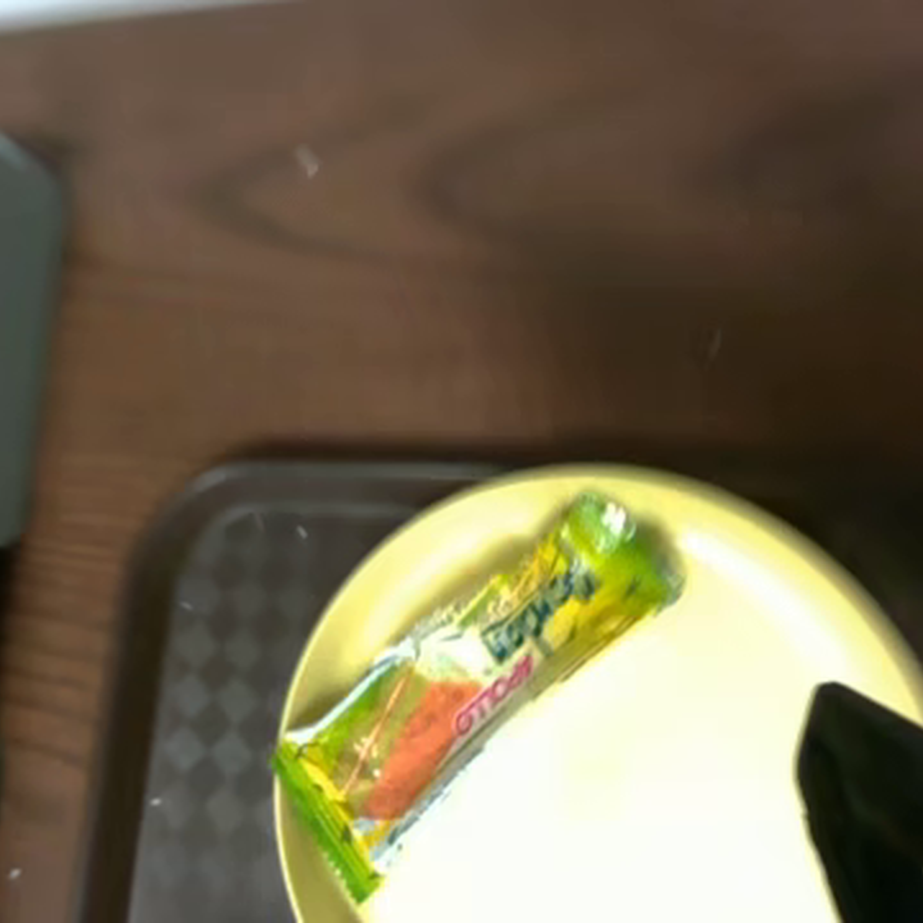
Input: From the camera's view, does the gripper sit left or right of the narrow brown tray at (273,526)?
1) right
2) left
Output: 1
Input: Which way in the image, up or down, should the robot move the narrow brown tray at (273,526) to put it at the snack wrapper at (370,765)?
1) up
2) down
Output: 2
Input: Is 9cm forward too short, in the sense that the gripper's fingertips would stop short of the snack wrapper at (370,765)?
1) No
2) Yes
Output: 2
